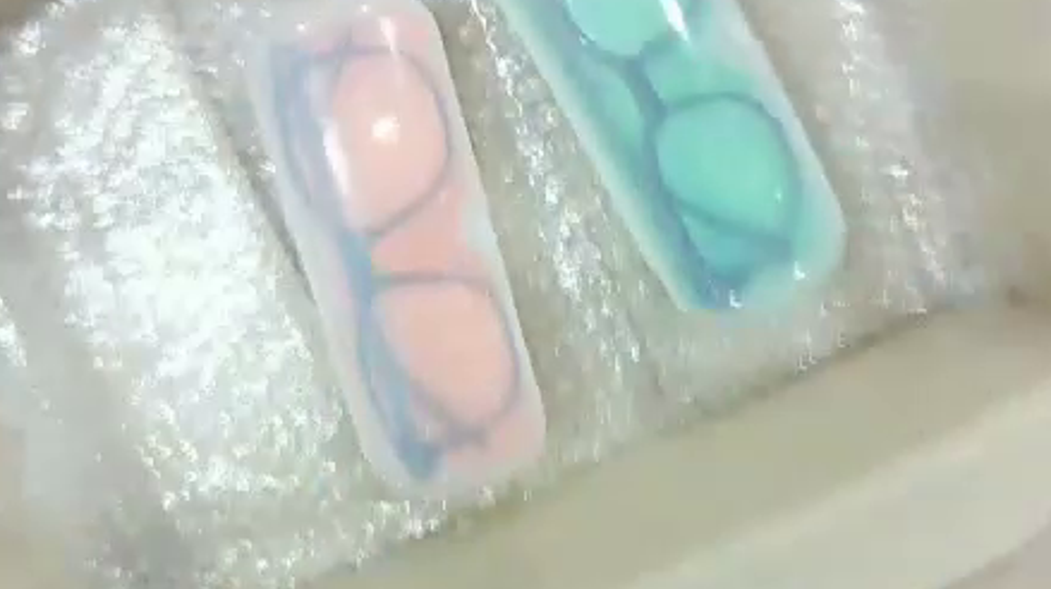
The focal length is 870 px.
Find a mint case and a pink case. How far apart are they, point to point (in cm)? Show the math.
Mint case: at (659, 75), depth ≈ 24.3 cm
Pink case: at (396, 243), depth ≈ 27.9 cm
Difference in the image plane ≈ 9.5 cm
Depth difference = 27.9 − 24.3 = 3.6 cm
Straight-line distance = √(difference in the image plane² + depth difference²) = √(9.5² + 3.6²) = 10.2 cm
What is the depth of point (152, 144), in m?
0.268
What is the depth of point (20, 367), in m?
0.283
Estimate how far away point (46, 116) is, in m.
0.262
